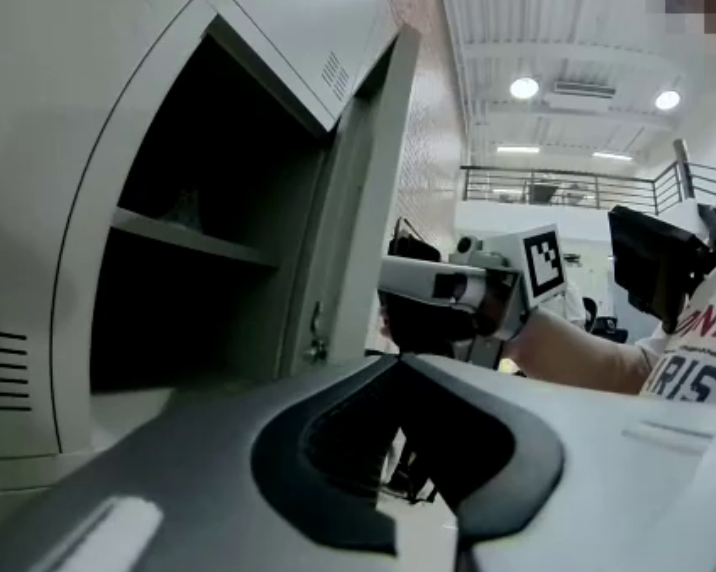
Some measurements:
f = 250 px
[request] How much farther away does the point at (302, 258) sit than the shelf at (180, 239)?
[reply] 4.4 in
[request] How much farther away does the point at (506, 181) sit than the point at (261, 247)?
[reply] 161.7 in
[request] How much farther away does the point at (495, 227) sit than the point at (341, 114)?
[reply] 159.4 in
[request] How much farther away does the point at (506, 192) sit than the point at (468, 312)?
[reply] 170.1 in
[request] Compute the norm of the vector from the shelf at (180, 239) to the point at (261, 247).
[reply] 6.0 in
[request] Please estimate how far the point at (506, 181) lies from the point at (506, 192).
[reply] 9.8 in
